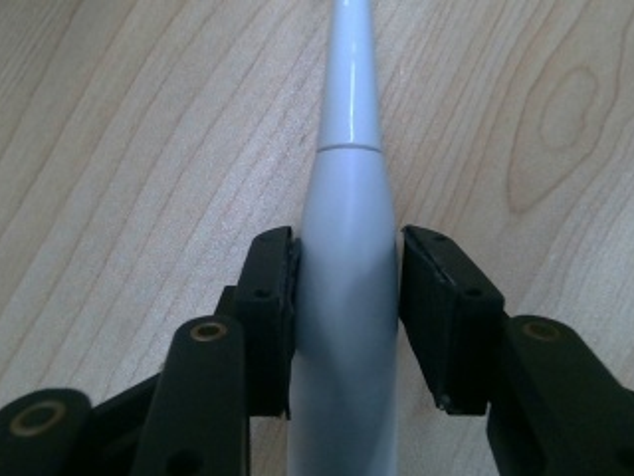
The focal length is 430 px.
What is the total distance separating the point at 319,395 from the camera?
0.086 metres

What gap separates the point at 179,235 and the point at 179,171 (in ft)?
0.055

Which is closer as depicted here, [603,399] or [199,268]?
[603,399]

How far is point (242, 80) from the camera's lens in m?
0.114

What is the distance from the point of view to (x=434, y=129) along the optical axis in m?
0.115

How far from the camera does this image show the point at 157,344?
110 mm

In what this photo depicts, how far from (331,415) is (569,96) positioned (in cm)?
10.2

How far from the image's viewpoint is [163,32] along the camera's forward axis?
11.4cm

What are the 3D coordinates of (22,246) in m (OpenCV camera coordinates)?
(-0.078, 0.002, 0.110)

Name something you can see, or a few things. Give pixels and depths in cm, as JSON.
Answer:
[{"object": "toothbrush", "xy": [345, 258], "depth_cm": 8.7}]

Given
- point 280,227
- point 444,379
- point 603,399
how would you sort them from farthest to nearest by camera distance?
1. point 280,227
2. point 444,379
3. point 603,399

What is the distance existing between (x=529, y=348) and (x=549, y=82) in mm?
83

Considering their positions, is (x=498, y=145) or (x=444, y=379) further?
(x=498, y=145)

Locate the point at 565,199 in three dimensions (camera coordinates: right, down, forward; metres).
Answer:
(0.065, -0.010, 0.115)

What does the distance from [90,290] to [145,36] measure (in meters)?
0.070

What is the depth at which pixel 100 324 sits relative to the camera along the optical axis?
0.110 meters

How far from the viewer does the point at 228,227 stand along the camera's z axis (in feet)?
0.367

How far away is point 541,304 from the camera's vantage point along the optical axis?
11.3 centimetres
